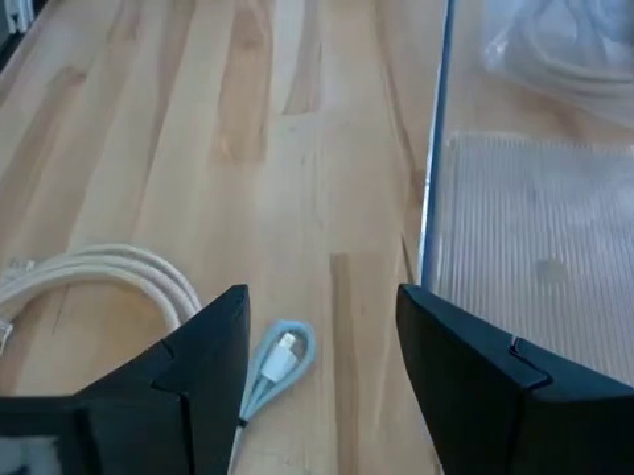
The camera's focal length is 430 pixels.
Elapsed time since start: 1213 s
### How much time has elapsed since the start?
1213 s

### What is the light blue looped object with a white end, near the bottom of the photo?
It is a light blue cable with a white connector.

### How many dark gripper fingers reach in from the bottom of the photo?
Two

### I need to know: is point (558, 122) over 7 inches from the camera?
Yes.

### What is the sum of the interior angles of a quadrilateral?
The interior angles of a quadrilateral add up to 360 degrees.

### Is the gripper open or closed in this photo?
Open

